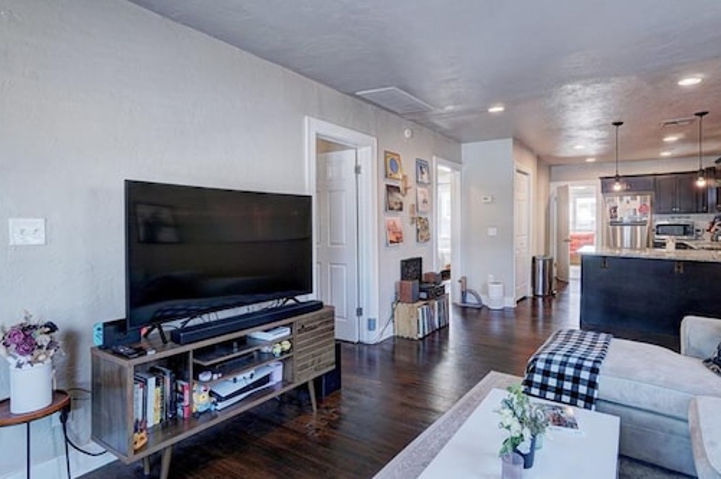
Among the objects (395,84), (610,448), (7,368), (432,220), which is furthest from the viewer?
(432,220)

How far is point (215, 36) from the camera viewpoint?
9.08ft

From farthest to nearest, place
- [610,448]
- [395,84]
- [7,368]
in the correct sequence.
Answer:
[395,84], [7,368], [610,448]

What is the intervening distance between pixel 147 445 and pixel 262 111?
224 centimetres

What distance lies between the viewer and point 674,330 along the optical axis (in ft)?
14.8

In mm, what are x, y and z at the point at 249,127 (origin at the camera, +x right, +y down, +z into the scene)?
(-789, -810, 3039)

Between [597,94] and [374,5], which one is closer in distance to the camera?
[374,5]

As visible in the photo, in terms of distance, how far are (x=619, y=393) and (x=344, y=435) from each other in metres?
1.59

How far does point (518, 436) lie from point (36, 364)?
1.98m

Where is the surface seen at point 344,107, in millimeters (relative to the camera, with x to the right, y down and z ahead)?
(-140, -1257, 3952)

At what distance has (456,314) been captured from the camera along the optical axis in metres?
5.82

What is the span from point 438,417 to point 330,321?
0.97 m

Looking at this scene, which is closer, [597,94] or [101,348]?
[101,348]

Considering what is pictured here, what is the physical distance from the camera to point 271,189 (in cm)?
320

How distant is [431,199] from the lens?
5.43 metres

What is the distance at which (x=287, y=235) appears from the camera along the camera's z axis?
9.62 ft

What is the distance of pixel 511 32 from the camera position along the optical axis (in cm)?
264

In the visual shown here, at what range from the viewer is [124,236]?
7.41 feet

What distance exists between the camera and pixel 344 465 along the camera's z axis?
7.39ft

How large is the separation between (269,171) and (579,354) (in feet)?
8.05

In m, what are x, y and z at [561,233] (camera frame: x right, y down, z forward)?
(4.41, -0.13, 8.88)

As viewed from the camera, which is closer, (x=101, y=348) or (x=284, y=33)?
(x=101, y=348)

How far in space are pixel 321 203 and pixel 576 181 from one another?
6441 mm
